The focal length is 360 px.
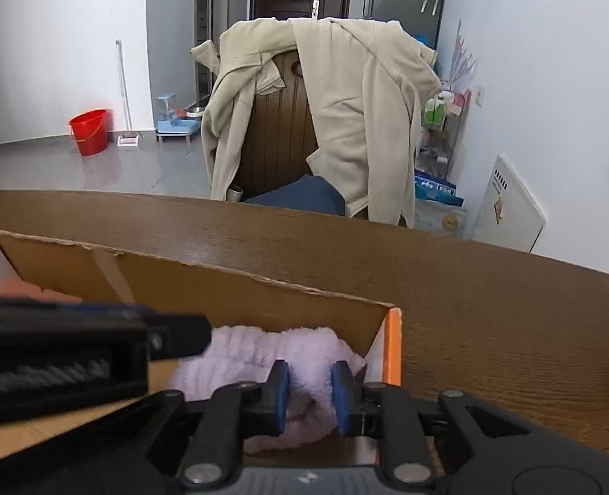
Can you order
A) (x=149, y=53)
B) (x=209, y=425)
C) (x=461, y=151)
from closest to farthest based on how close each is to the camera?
(x=209, y=425) < (x=461, y=151) < (x=149, y=53)

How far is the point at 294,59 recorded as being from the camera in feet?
2.474

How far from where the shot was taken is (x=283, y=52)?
747 millimetres

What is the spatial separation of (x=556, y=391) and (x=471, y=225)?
115.0 centimetres

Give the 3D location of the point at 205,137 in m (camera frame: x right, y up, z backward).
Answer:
(-0.243, 0.276, -0.831)

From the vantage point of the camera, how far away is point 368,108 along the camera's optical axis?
0.737m

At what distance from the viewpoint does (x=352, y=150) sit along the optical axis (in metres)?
0.771

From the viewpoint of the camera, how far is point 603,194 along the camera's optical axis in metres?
0.514

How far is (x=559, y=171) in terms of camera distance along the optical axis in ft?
2.276

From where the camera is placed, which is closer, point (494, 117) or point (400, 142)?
point (400, 142)

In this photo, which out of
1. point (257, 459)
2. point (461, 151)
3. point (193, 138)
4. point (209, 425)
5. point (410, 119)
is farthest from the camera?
point (193, 138)

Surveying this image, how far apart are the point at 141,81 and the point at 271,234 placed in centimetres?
254.0

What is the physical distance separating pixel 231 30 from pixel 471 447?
0.917 metres

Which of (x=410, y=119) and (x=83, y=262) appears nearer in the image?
(x=83, y=262)

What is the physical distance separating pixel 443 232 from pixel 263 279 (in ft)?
4.110

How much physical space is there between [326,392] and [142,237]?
27.0 centimetres

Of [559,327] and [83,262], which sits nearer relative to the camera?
[83,262]

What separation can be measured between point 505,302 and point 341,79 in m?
0.631

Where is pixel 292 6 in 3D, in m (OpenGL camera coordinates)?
(-0.152, 2.923, -3.569)

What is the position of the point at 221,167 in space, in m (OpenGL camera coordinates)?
(-0.206, 0.202, -0.854)

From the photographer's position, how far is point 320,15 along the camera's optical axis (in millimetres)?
3605

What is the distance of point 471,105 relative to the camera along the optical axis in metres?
1.421

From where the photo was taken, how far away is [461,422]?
68 mm
